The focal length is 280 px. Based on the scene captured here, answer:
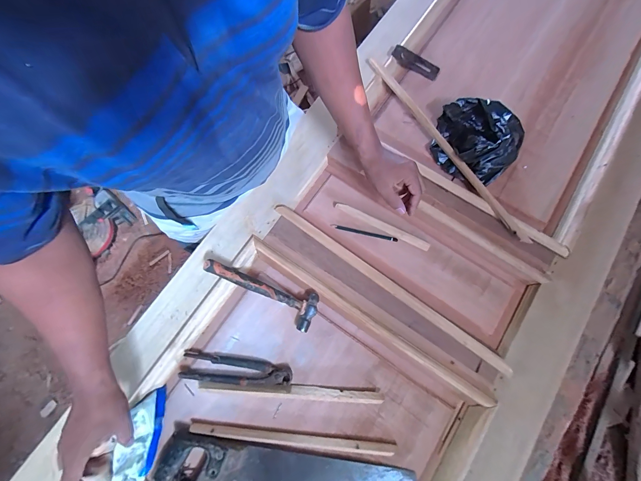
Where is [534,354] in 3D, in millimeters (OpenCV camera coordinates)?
(430, 230, 570)

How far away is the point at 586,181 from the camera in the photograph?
678 mm

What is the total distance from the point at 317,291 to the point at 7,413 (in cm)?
171.5

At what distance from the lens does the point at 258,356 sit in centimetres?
58.2

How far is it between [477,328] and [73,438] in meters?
0.727

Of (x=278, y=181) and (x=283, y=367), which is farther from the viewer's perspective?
(x=278, y=181)

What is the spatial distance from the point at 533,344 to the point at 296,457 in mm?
518

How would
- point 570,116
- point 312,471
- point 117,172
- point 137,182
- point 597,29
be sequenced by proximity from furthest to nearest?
point 597,29 > point 570,116 > point 312,471 > point 137,182 > point 117,172

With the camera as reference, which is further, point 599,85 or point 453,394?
point 599,85

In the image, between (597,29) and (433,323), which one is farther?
(597,29)

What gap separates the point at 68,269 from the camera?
15.80 inches

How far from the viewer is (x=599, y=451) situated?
3.909ft

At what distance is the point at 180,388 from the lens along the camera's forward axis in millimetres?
569

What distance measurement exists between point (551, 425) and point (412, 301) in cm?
38.8

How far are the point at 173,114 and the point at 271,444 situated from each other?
574 millimetres

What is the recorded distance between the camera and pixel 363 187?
68.2cm

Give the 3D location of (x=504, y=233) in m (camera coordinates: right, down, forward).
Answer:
(0.408, -0.016, 0.629)

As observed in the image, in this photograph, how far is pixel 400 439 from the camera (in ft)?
1.781

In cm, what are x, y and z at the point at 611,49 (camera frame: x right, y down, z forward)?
(85.2, -55.9, 83.1)

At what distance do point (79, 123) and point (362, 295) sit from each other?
0.517 m

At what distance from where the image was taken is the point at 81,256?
41.3 cm

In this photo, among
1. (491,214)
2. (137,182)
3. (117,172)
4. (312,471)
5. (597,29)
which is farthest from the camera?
(597,29)

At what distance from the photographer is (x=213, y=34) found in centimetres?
23.4
